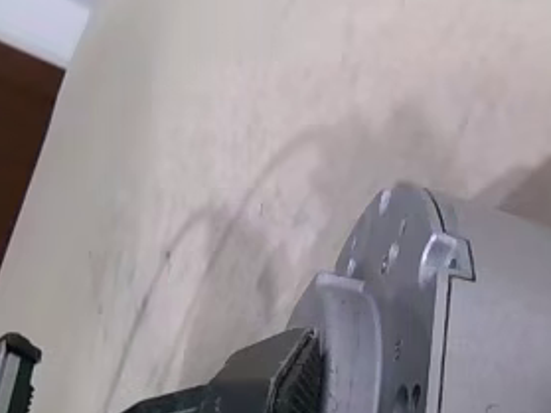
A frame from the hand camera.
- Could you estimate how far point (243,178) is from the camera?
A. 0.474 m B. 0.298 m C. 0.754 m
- B
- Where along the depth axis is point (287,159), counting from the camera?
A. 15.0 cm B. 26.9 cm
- B
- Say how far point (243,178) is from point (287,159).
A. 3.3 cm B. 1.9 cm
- A
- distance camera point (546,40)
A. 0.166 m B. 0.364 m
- A
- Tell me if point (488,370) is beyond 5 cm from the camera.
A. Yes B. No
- A
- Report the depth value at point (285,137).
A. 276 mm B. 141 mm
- A
